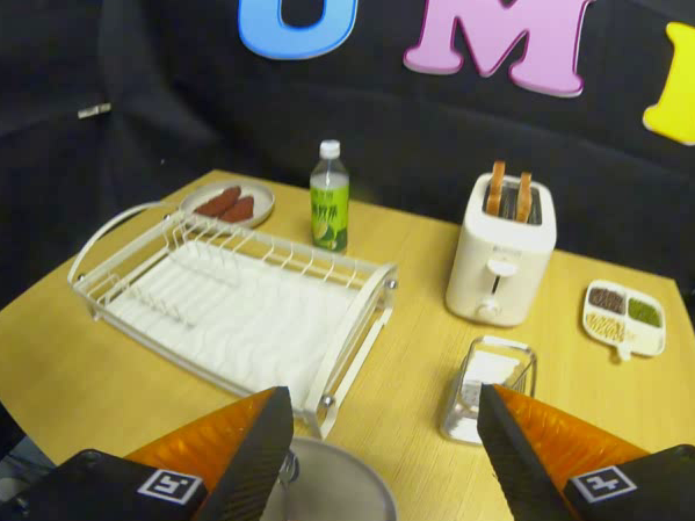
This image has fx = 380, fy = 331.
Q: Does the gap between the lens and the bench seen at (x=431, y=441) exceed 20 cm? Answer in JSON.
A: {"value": true}
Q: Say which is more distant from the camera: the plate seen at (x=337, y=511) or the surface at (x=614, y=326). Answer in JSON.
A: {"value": "surface at (x=614, y=326)"}
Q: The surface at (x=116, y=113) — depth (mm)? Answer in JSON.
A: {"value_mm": 868}
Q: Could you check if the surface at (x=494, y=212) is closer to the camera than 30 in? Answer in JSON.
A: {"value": true}
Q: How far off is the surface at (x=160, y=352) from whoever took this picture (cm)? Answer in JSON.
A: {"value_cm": 44.7}
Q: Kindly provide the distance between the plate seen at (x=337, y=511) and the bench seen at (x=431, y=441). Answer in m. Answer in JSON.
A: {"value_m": 0.133}
